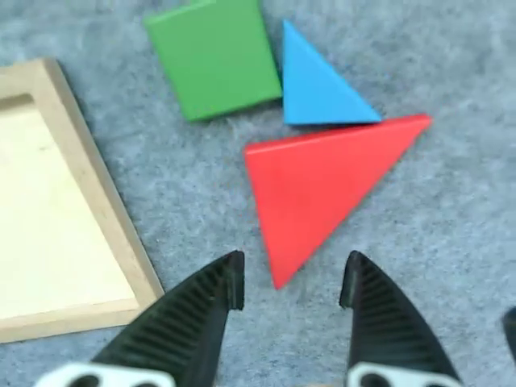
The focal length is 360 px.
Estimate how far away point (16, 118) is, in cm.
13.5
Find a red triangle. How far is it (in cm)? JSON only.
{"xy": [322, 181], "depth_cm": 13.7}
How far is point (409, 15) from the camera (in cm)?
11.9
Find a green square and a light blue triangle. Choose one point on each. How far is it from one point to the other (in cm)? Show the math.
Green square: pixel (215, 56), depth ≈ 11.6 cm
Light blue triangle: pixel (316, 85), depth ≈ 12.0 cm
Offset across the image ≈ 3.4 cm
Depth offset = 12.0 − 11.6 = 0.4 cm
Total distance = √(offset across the image² + depth offset²) = √(3.4² + 0.4²) = 3.4 cm
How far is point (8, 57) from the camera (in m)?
0.127
